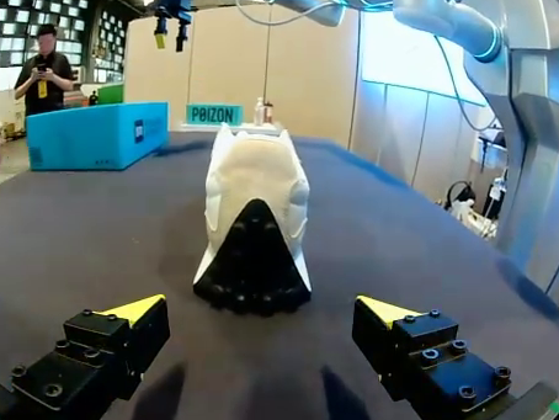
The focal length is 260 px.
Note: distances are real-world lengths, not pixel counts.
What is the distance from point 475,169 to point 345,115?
5.490 ft

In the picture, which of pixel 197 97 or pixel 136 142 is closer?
pixel 136 142

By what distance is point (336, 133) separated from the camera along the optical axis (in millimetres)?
2250

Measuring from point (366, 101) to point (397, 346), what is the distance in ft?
7.900

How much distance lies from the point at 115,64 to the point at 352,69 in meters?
5.277

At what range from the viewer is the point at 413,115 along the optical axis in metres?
2.156

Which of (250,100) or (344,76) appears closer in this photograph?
(344,76)

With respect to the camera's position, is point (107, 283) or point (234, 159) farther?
point (107, 283)

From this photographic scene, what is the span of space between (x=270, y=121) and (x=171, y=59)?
1.270m

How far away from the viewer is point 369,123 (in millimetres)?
2202

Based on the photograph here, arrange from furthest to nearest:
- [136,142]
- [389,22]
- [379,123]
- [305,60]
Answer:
[379,123] → [305,60] → [389,22] → [136,142]

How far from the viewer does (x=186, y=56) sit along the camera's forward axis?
84.01 inches

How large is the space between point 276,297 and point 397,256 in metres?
0.169

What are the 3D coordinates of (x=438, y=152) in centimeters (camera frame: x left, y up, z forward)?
(-165.1, 57.6, 227.4)

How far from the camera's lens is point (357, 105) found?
214.3 centimetres

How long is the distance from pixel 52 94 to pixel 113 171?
1878mm

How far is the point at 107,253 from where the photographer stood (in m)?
0.220

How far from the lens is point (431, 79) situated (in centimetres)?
152.6

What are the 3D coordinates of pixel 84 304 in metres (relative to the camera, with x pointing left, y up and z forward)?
(0.151, -0.077, 0.152)

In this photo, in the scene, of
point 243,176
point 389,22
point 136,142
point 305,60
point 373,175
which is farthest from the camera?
point 305,60

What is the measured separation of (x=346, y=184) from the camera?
520 millimetres

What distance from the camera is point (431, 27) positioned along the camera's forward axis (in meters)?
0.387

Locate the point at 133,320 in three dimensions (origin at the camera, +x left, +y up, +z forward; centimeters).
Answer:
(5.1, -4.0, 7.5)
